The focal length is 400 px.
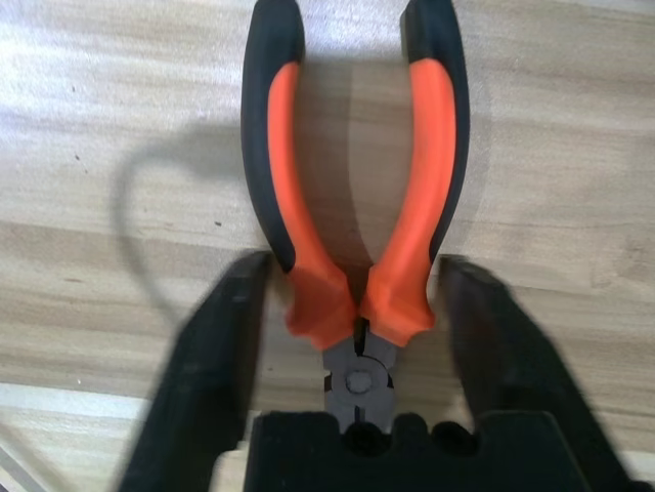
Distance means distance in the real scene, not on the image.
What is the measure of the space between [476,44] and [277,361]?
4.09 inches

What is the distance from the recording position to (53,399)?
13.3cm

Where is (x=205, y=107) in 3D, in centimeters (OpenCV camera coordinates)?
(-3.0, -3.8, 10.8)

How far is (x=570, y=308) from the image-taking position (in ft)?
0.39

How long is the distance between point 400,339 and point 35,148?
11.2 cm

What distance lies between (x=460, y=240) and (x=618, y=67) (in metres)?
0.06

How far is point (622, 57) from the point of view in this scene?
101mm

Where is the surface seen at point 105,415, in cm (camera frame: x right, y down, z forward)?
(-7.0, 5.5, 13.3)

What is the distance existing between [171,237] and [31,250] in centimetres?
4.3

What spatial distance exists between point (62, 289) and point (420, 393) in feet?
0.38

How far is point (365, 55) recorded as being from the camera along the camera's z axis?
10.1cm

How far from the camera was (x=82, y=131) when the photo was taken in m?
0.11

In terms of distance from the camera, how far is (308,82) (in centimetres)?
10.2

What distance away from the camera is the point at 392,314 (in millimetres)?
97

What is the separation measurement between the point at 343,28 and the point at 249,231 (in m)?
0.06

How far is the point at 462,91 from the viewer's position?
8.7cm

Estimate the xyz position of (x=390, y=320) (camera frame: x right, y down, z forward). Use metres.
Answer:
(0.017, 0.017, 0.098)

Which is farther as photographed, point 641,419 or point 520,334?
point 641,419

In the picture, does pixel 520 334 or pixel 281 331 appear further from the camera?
pixel 281 331

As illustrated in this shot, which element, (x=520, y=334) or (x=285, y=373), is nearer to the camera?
(x=520, y=334)

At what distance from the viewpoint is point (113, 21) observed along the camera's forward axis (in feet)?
0.34
